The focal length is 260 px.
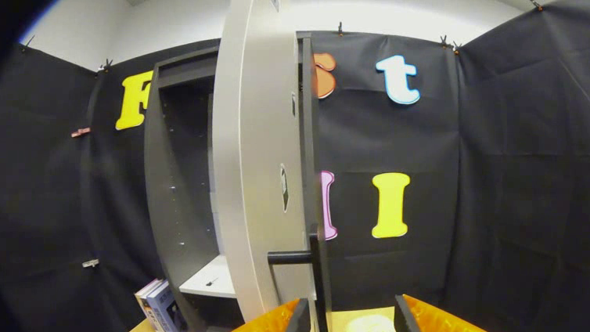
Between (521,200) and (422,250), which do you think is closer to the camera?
(521,200)

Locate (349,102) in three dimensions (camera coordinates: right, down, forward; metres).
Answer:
(0.208, -0.294, 0.989)

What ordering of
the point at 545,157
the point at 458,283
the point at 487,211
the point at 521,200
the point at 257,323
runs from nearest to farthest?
the point at 257,323 → the point at 545,157 → the point at 521,200 → the point at 487,211 → the point at 458,283

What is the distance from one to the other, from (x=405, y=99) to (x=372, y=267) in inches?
33.27

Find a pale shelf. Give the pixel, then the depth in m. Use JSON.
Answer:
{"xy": [211, 279], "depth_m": 0.569}

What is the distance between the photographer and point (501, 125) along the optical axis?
2.336 feet

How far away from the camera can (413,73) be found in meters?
0.977

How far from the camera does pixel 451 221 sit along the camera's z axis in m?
0.969

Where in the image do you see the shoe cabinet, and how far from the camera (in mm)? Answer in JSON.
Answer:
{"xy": [181, 196], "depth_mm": 624}

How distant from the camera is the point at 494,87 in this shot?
0.733 metres

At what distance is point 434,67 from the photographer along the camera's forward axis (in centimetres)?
97.8

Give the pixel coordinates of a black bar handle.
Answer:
(320, 290)

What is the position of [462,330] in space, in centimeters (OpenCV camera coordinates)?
(6.7, 8.0, 7.0)

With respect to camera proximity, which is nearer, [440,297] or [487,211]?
[487,211]

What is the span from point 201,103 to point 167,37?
2.108ft

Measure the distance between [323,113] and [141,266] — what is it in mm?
1070

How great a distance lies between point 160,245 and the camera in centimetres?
49.5

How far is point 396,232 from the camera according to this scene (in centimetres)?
98.2

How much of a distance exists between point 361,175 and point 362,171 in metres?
0.015

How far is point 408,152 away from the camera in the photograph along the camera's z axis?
98.1 centimetres
